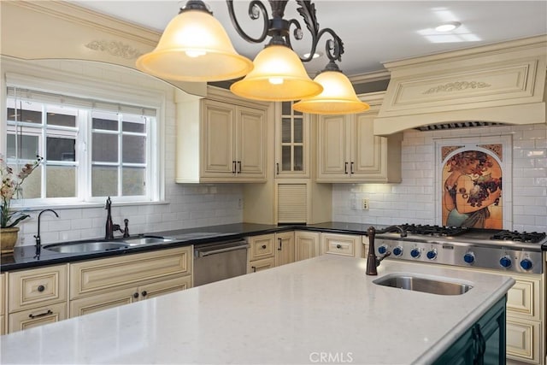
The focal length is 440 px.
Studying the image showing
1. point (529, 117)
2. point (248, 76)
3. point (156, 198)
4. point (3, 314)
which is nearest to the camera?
point (248, 76)

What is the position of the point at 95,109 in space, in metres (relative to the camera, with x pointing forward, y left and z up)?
(3.57, 1.46, 0.59)

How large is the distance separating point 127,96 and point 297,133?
69.4 inches

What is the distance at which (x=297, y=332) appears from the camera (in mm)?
1413

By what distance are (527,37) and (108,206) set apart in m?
3.56

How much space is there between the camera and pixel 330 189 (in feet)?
16.2

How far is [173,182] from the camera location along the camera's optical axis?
4.13m

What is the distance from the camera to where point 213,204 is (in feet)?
14.9

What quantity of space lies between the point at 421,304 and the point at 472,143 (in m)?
2.76

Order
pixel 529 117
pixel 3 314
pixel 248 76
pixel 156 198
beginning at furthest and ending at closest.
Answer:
pixel 156 198 → pixel 529 117 → pixel 3 314 → pixel 248 76

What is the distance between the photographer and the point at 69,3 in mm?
2795

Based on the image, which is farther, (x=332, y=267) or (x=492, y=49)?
(x=492, y=49)

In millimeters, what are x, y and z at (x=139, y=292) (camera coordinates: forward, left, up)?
(3039, 933, -769)

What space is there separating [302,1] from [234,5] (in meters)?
1.13

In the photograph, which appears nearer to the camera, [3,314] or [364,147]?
[3,314]

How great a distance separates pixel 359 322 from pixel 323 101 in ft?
3.28

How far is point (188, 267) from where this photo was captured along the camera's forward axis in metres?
3.39

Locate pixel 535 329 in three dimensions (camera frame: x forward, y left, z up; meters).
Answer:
(3.11, -1.87, -1.05)

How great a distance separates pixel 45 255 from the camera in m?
2.68

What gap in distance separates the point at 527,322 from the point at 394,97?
2.14 metres

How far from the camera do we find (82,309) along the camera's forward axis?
271 centimetres

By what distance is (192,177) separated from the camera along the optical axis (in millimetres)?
3980
